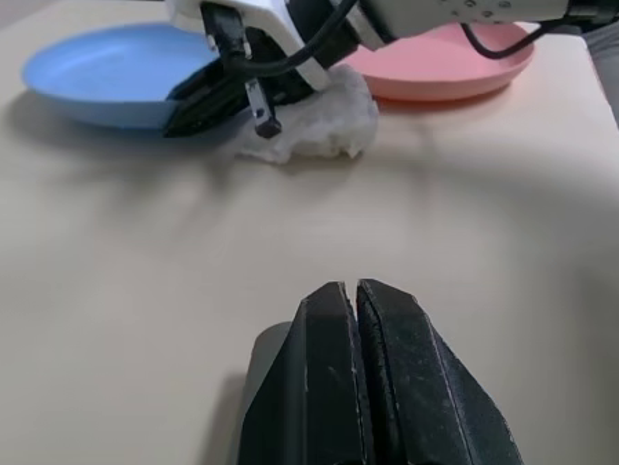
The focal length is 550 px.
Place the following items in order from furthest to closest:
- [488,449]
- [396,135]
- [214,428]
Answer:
[396,135], [214,428], [488,449]

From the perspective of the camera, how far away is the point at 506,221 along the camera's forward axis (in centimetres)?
29.5

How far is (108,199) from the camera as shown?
1.028 ft

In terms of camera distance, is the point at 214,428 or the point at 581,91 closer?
the point at 214,428

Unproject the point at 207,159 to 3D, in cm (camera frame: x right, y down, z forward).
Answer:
(-6.5, -4.6, 34.8)

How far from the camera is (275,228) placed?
29.1 cm

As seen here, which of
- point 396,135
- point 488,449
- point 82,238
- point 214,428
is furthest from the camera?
point 396,135

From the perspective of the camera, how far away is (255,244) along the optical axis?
280 millimetres

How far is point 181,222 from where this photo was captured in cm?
29.5

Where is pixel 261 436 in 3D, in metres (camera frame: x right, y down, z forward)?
(-0.006, 0.024, 0.063)

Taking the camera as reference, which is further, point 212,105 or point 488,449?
point 212,105

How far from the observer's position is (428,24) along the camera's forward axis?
0.952ft

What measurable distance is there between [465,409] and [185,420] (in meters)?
0.155

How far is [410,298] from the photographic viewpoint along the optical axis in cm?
8.2

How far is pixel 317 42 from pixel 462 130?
0.145m

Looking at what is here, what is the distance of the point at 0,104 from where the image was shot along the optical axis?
419mm

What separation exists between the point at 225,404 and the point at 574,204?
0.739 ft

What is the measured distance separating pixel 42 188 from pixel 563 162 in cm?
32.1

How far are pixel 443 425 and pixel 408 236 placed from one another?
8.96 inches

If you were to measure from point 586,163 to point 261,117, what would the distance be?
0.207 m

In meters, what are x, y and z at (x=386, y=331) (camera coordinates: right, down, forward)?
(0.010, 0.013, 0.073)

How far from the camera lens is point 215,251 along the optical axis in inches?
10.83

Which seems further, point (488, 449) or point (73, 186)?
point (73, 186)
